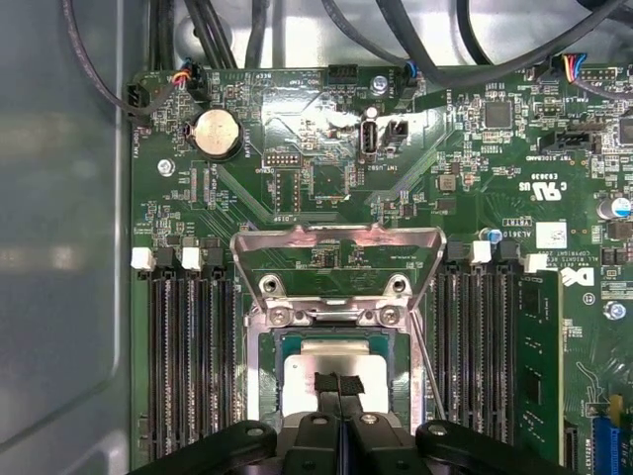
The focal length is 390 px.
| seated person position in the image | seated person not found |
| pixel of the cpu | (300, 389) |
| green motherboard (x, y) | (326, 178) |
